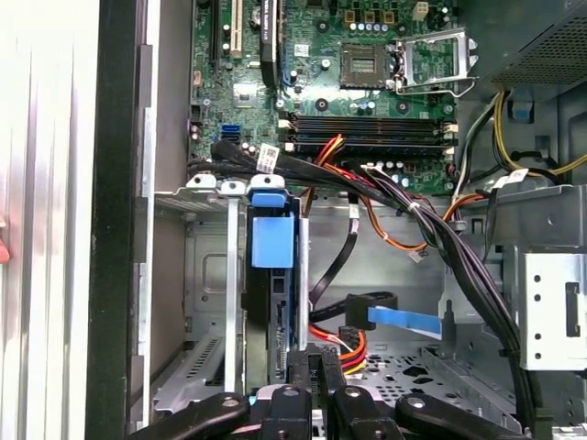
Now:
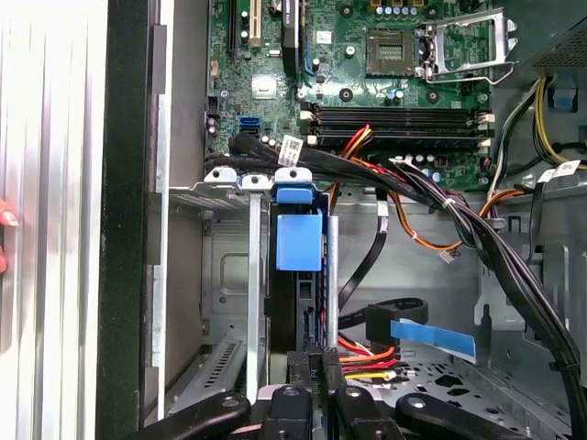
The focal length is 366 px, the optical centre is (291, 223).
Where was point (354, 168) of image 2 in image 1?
[327, 174]
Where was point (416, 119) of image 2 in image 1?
[387, 128]
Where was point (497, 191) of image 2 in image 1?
[460, 195]
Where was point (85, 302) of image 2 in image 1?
[71, 302]
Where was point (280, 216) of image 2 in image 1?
[255, 219]
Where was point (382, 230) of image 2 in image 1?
[353, 231]
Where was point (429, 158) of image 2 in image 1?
[398, 164]
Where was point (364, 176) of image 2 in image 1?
[336, 182]
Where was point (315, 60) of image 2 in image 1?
[293, 72]
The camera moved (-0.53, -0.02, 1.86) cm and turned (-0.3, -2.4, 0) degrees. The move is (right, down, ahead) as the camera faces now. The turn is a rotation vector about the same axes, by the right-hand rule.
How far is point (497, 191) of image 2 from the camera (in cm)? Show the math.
Match in image 1: (460, 195)
Lens distortion: small
With the camera's turn undone = (460, 195) rotated by (0.3, 2.4, 0) degrees = (479, 192)
Disparity in x = 479 - 497 = -18 px
Pixels from centre = 479 - 291 = 188 px
Depth = (focal length * move right - pixels from centre * move ahead) / disparity = (366 * (-0.53) - 188 * 1.86) / (-18) = (-193.98 - 349.68) / (-18) = -543.66 / (-18) = 30.2 cm
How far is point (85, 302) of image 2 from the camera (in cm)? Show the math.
Match in image 1: (71, 302)
Lens distortion: small
With the camera's turn undone = (71, 302) rotated by (0.3, 2.4, 0) degrees = (92, 298)
Disparity in x = 92 - 85 = 7 px, too small to triangulate
Depth: about 32.8 cm
